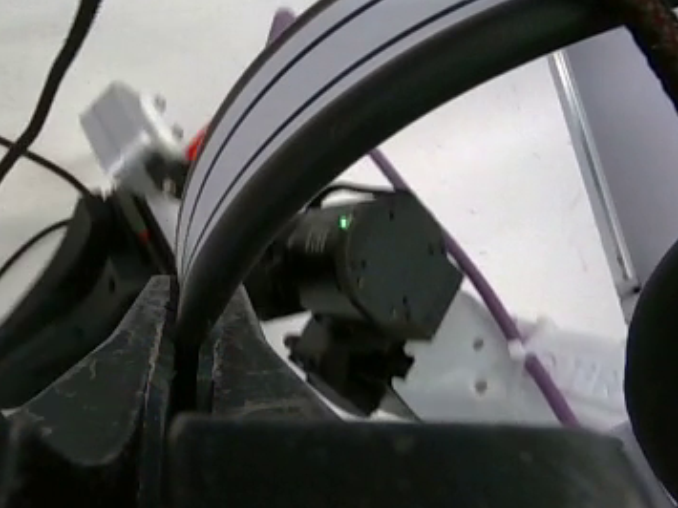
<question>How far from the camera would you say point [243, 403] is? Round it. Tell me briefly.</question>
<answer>Point [243, 403] sits 8cm from the camera.</answer>
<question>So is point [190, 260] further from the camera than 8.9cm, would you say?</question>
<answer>yes</answer>
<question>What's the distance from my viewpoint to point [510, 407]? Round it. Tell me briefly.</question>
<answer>The distance between the lens and point [510, 407] is 36cm.</answer>
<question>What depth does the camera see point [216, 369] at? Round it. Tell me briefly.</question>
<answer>The camera is separated from point [216, 369] by 10cm.</answer>
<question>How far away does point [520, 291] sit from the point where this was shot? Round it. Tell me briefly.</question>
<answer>Relative to the camera, point [520, 291] sits at a depth of 71cm.</answer>
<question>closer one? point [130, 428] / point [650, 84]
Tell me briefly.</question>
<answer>Of point [130, 428] and point [650, 84], the shallower in depth is point [130, 428].</answer>
